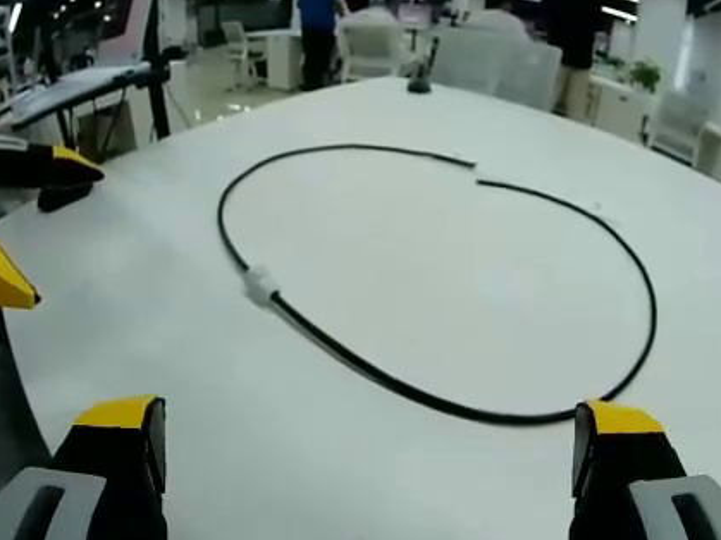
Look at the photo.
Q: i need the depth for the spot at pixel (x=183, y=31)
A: About 431.0 centimetres.
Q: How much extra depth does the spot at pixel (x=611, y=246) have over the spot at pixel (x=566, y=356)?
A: It's 12.1 centimetres deeper.
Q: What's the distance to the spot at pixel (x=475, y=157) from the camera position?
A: Somewhere near 55.5 centimetres.
